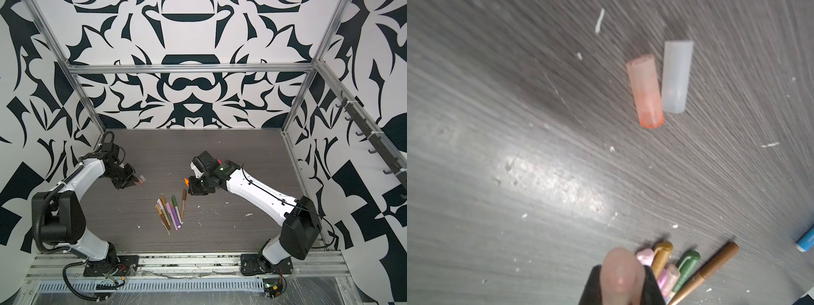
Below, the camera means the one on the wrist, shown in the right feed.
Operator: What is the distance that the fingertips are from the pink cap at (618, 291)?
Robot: 2.2 centimeters
